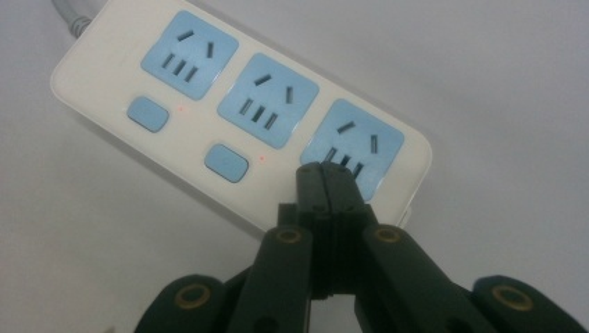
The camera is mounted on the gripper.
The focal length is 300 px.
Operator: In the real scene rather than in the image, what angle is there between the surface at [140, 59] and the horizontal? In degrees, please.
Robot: 2
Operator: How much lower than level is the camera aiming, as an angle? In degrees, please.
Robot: 81
